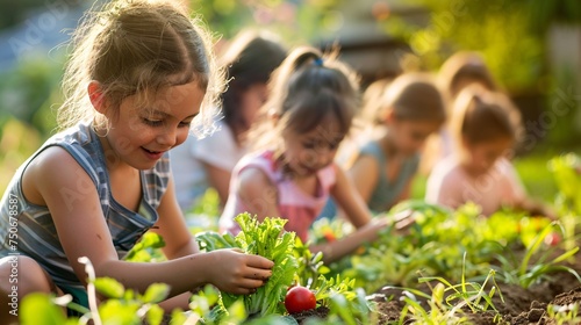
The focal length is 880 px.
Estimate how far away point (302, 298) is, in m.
2.28
